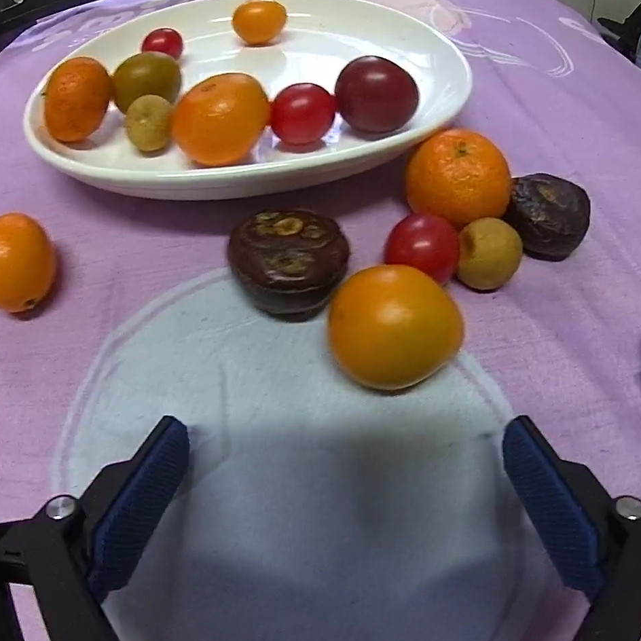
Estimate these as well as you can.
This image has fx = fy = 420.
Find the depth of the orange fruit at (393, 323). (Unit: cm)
11.3 cm
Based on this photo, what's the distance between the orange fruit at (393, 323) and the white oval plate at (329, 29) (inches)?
10.4 in
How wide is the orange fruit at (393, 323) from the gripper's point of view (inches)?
1.5 in
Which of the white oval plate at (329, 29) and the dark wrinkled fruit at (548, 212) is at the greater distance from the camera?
the white oval plate
